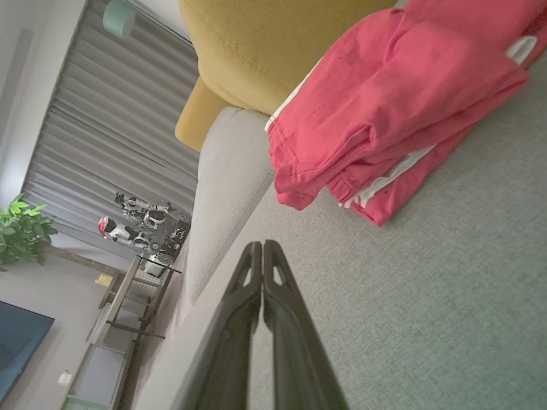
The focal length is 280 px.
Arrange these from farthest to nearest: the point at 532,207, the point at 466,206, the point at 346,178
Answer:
1. the point at 346,178
2. the point at 466,206
3. the point at 532,207

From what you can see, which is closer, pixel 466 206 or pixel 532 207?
pixel 532 207

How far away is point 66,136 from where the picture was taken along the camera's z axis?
11.117 feet

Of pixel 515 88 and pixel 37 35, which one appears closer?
pixel 515 88

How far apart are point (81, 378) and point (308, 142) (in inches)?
107.02

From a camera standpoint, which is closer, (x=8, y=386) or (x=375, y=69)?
(x=375, y=69)

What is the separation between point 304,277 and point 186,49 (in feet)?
12.37

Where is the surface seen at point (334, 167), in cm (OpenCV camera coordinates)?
(4.1, -2.5, 19.6)

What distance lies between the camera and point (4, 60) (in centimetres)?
259.1

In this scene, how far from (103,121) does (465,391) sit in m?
4.11

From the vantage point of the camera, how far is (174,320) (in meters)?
2.10

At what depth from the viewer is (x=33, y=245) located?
2.95 meters

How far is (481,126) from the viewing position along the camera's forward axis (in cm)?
17.7

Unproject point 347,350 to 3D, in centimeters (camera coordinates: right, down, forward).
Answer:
(4.9, 9.6, 17.9)

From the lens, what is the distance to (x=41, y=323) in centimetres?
237.6

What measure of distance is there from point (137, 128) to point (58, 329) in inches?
95.49

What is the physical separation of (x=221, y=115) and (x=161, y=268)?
227.8 cm

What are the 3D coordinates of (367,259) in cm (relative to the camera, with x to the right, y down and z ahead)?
(6.7, 3.9, 20.1)

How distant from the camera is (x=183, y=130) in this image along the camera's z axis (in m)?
2.90

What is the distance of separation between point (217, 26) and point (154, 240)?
10.790 ft

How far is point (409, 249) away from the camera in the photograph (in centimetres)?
17.8

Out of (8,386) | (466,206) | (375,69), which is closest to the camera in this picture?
(466,206)

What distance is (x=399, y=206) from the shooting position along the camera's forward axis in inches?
7.59
